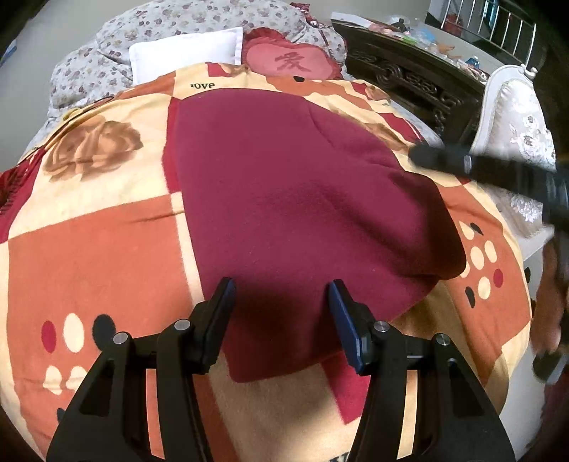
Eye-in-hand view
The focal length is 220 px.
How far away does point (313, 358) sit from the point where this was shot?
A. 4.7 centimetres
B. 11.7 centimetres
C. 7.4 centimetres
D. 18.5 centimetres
B.

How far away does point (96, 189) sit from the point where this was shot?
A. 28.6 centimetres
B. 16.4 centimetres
B.

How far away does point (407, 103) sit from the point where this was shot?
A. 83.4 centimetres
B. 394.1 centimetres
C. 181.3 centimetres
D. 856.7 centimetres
A.

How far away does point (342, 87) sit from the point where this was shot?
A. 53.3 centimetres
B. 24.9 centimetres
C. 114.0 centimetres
A.

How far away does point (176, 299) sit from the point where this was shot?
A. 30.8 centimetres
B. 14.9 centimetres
B.

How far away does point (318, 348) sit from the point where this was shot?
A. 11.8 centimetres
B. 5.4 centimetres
A.

